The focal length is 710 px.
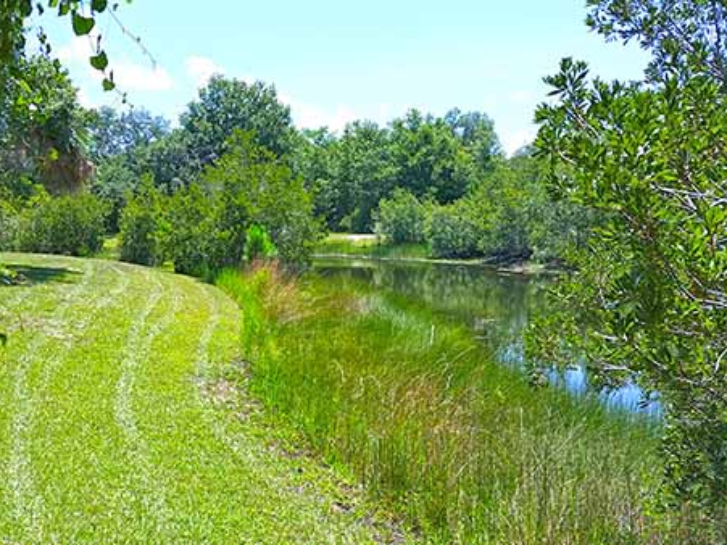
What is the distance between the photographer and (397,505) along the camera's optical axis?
4.75 m

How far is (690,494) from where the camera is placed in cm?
364

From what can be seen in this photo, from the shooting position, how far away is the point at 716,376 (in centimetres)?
312

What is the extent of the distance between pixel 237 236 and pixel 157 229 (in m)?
5.40

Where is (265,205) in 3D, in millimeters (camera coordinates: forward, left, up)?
(17650, 2482, 1686)

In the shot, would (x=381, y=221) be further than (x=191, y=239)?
Yes

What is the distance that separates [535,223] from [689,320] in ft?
94.9

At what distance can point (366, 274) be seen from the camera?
1078 inches

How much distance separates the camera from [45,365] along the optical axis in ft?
23.0

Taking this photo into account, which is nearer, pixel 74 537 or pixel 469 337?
pixel 74 537

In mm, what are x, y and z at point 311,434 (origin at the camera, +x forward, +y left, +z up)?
(5852, 431, -1348)

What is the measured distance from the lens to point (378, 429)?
5661mm

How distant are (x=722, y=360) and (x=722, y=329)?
0.50 feet

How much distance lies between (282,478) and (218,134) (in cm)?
4949

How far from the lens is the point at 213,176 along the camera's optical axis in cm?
1830

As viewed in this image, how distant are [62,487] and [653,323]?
3.53m

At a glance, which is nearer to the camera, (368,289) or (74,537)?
(74,537)

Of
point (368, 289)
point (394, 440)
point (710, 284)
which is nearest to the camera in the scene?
point (710, 284)

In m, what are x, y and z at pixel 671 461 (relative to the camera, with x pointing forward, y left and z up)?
(3.81, -1.62, -1.00)

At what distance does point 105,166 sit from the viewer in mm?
45580

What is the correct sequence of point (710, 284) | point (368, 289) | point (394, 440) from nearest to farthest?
point (710, 284)
point (394, 440)
point (368, 289)

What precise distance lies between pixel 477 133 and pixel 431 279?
51231mm

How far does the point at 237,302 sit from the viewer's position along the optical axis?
13.2 metres
